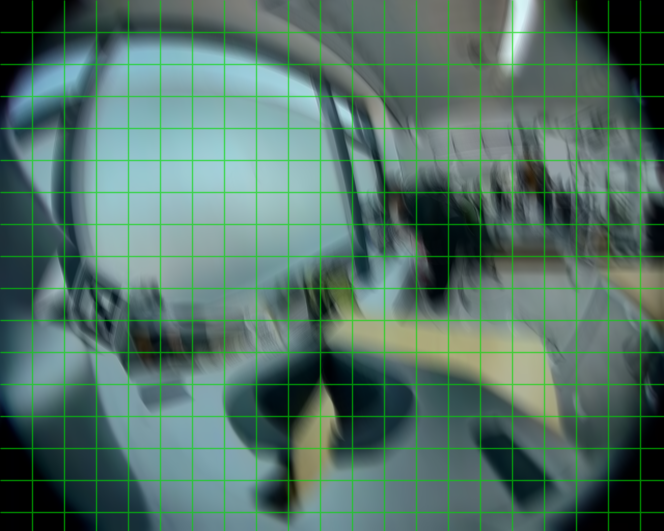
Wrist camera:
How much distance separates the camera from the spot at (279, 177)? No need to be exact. 0.83 meters.
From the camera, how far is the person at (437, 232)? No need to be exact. 1.11 meters.
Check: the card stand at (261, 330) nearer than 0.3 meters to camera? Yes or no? Yes.
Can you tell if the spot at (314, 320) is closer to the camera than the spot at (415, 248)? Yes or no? Yes.
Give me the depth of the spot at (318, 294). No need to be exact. 0.83 meters.
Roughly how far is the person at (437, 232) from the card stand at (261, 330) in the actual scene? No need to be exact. 1.38 meters.
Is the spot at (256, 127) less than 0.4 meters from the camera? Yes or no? No.
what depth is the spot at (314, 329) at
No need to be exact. 0.89 meters.
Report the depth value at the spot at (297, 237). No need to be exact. 0.94 meters.
